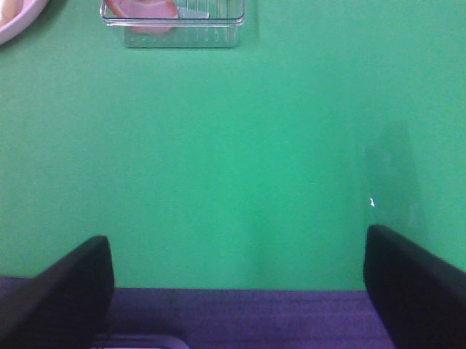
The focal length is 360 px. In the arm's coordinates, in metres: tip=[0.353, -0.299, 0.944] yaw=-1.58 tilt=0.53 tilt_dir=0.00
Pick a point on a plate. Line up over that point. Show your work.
Plate: pixel (7, 32)
Spot straight below the gripper: (228, 235)
Error right in the picture ≈ -0.218 m
Error up in the picture ≈ 0.195 m
Picture right, in the arm's axes = (cos(yaw), sin(yaw)) = (cos(-1.58), sin(-1.58)) = (-0.009, -1.000)
Picture up, in the arm's axes = (-sin(yaw), cos(yaw)) = (1.000, -0.009)
Move = error right * picture right + error up * picture up = -0.218 * (-0.009, -1.000) + 0.195 * (1.000, -0.009) = (0.197, 0.216) m
Goal = tip + move = (0.353, -0.299) + (0.197, 0.216) = (0.550, -0.083) m
Distance to move = sqrt(0.197^2 + 0.216^2) = 0.292 m
Lined up before moving (within 0.02 m)? 0.292 >= 0.02, so no
